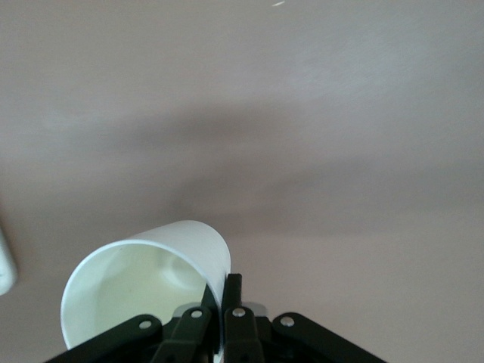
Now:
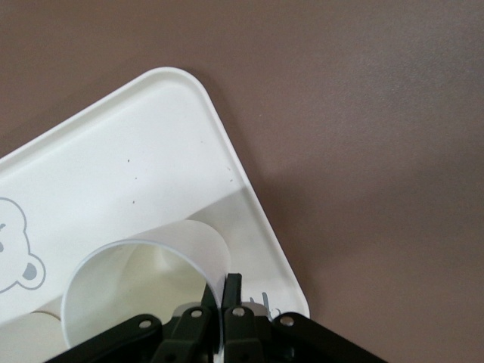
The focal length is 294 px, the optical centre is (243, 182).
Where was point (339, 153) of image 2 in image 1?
[42, 190]
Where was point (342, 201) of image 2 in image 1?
[42, 218]
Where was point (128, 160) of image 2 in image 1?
out of view
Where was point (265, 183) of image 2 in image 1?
out of view
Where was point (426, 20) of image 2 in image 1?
[97, 126]
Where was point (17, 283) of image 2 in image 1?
out of view
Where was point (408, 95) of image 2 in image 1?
[84, 168]
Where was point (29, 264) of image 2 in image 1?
out of view
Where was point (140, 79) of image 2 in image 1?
out of view
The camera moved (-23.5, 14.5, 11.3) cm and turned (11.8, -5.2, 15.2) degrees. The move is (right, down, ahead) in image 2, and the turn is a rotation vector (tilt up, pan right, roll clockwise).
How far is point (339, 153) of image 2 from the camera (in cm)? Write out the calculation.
Same point in image 1: (42, 190)
Lens distortion: small
Without the rotation = (42, 190) rotated by (-11.8, 5.2, -15.2) degrees = (88, 298)
Disparity in x = 88 - 339 = -251 px
Pixels from centre = 88 - 243 = -155 px
Depth = (focal length * move right - pixels from centre * move ahead) / disparity = (294 * (-23.5) - (-155) * 11.3) / (-251) = (-6909 - (-1751.5)) / (-251) = -5157.5 / (-251) = 20.5 cm
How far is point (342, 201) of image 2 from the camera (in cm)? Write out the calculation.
Same point in image 1: (42, 218)
Lens distortion: small
Without the rotation = (42, 218) rotated by (-11.8, 5.2, -15.2) degrees = (92, 327)
Disparity in x = 92 - 342 = -250 px
Pixels from centre = 92 - 243 = -151 px
Depth = (focal length * move right - pixels from centre * move ahead) / disparity = (294 * (-23.5) - (-151) * 11.3) / (-250) = (-6909 - (-1706.3)) / (-250) = -5202.7 / (-250) = 20.8 cm
